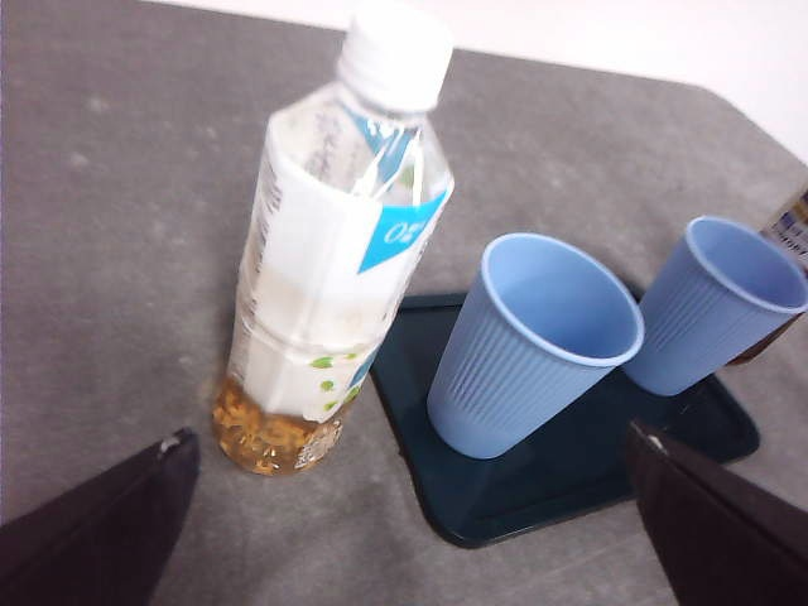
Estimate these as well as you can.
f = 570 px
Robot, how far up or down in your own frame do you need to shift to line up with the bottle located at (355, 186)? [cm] up by 4.5 centimeters
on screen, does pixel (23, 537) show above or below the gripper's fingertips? below
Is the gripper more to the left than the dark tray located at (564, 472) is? yes
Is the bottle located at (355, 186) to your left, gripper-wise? yes
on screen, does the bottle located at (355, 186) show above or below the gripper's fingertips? above
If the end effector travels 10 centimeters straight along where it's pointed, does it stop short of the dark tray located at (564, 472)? yes
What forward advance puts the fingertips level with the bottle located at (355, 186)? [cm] approximately 6.3 centimeters
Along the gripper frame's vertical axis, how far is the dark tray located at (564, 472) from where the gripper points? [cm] down by 13.6 centimeters
